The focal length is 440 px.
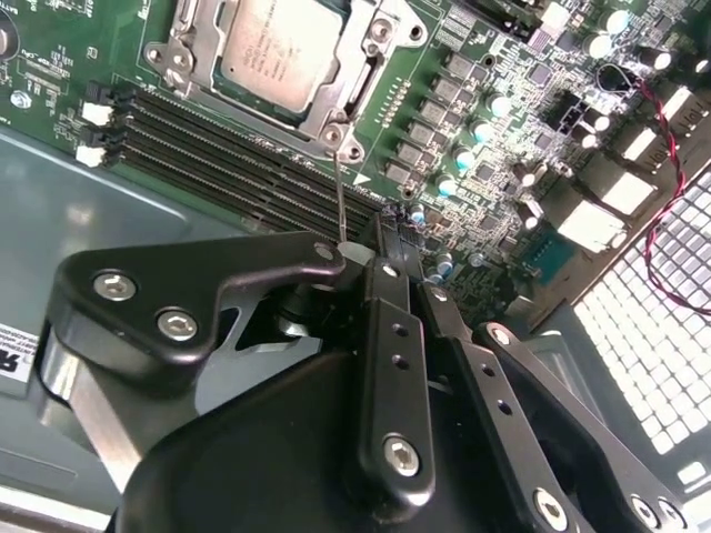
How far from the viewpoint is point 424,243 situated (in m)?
0.22

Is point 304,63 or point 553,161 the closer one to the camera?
point 304,63

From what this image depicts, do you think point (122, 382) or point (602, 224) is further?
point (602, 224)

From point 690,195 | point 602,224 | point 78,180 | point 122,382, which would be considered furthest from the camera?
point 78,180

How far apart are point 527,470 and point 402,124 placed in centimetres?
15.8

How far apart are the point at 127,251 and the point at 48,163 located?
166 millimetres

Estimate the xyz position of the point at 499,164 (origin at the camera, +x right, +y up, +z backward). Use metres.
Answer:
(0.067, 0.046, -0.203)

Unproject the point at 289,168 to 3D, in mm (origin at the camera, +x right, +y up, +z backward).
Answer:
(-31, 45, -208)

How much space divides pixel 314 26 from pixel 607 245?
152 mm

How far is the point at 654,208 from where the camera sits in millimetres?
176

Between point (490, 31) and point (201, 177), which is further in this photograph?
point (201, 177)

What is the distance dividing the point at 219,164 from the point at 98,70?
63 millimetres

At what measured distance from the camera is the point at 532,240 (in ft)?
0.73

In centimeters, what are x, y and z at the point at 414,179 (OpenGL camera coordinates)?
(2.9, 4.0, -20.9)

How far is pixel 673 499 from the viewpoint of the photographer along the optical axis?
0.08 metres

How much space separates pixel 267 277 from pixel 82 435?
0.144 feet

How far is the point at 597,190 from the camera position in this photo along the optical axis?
185mm

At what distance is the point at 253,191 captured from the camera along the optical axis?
21.5cm

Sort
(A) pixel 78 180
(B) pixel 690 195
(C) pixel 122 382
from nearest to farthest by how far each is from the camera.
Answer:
(C) pixel 122 382
(B) pixel 690 195
(A) pixel 78 180

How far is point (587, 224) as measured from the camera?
0.18 m

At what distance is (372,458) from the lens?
6.1cm

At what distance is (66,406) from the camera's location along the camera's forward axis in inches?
2.96

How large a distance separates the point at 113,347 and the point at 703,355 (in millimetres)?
162
